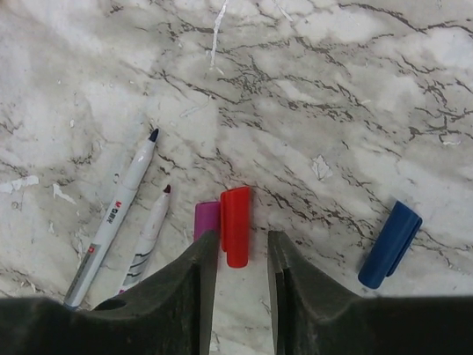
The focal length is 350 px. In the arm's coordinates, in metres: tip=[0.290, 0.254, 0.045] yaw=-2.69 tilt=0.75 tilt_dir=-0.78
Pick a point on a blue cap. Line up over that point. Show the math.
Blue cap: pixel (400, 229)
Spot straight below the gripper: (260, 219)
Error right in the image ≈ 0.066 m
Error up in the image ≈ 0.003 m
Image right, in the arm's axes = (cos(yaw), sin(yaw)) = (cos(-2.69), sin(-2.69)) = (-0.900, -0.436)
Image up, in the arm's axes = (-sin(yaw), cos(yaw)) = (0.436, -0.900)
Move = error right × image right + error up × image up = 0.066 × (-0.900, -0.436) + 0.003 × (0.436, -0.900) = (-0.058, -0.031) m
New position = tip + move = (0.290, 0.254) + (-0.058, -0.031) = (0.232, 0.223) m
Length of the move = √((-0.058)² + (-0.031)²) = 0.066 m
Lined up to begin with (within 0.02 m)? 0.066 ≥ 0.02, so no
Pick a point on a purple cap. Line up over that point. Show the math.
Purple cap: pixel (207, 211)
Spot straight below the gripper: (260, 219)
Error right in the image ≈ -0.025 m
Error up in the image ≈ 0.004 m
Image right, in the arm's axes = (cos(yaw), sin(yaw)) = (cos(-2.69), sin(-2.69)) = (-0.900, -0.436)
Image up, in the arm's axes = (-sin(yaw), cos(yaw)) = (0.436, -0.900)
Move = error right × image right + error up × image up = -0.025 × (-0.900, -0.436) + 0.004 × (0.436, -0.900) = (0.024, 0.007) m
New position = tip + move = (0.290, 0.254) + (0.024, 0.007) = (0.314, 0.261) m
Length of the move = √(0.024² + 0.007²) = 0.025 m
Lined up to begin with (within 0.02 m)? 0.025 ≥ 0.02, so no
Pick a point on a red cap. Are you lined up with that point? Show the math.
Red cap: pixel (236, 200)
Spot straight below the gripper: (260, 219)
Error right in the image ≈ -0.009 m
Error up in the image ≈ 0.011 m
Image right, in the arm's axes = (cos(yaw), sin(yaw)) = (cos(-2.69), sin(-2.69)) = (-0.900, -0.436)
Image up, in the arm's axes = (-sin(yaw), cos(yaw)) = (0.436, -0.900)
Move = error right × image right + error up × image up = -0.009 × (-0.900, -0.436) + 0.011 × (0.436, -0.900) = (0.013, -0.006) m
New position = tip + move = (0.290, 0.254) + (0.013, -0.006) = (0.303, 0.248) m
Length of the move = √(0.013² + (-0.006)²) = 0.014 m
Lined up (within 0.02 m)? 0.014 < 0.02, so yes
